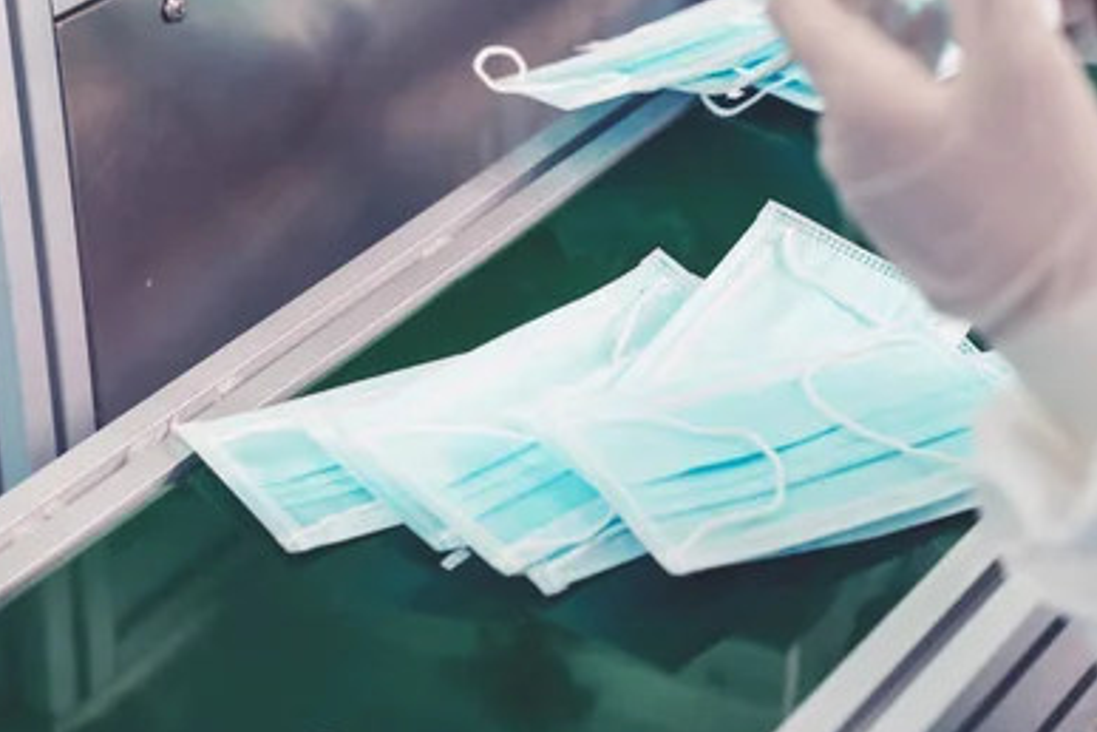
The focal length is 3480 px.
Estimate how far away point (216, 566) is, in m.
1.170
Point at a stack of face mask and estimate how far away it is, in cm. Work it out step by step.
Pixel: (642, 421)
Edges: (228, 483), (999, 370)
Apparent size = sqrt((999 - 228)^2 + (483 - 370)^2) = 779 px
Physical size: about 26.8 cm
Distance from the camera = focal length * physical size / apparent size = 3480 * 26.8 / 779 = 119.7 cm
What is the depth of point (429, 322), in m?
1.301
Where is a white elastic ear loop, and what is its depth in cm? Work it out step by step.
Pixel: (854, 424)
Edges: (806, 370), (968, 466)
Apparent size = sqrt((968 - 806)^2 + (466 - 370)^2) = 188 px
Physical size: about 6.6 cm
Distance from the camera = focal length * physical size / apparent size = 3480 * 6.6 / 188 = 122.2 cm
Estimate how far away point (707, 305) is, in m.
1.273
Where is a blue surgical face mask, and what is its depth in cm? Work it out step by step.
Pixel: (497, 373)
Edges: (242, 497), (695, 282)
Apparent size = sqrt((695 - 242)^2 + (497 - 282)^2) = 501 px
Physical size: about 17.6 cm
Distance from the camera = focal length * physical size / apparent size = 3480 * 17.6 / 501 = 122.3 cm
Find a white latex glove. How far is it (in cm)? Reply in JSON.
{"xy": [982, 154], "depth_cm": 92.9}
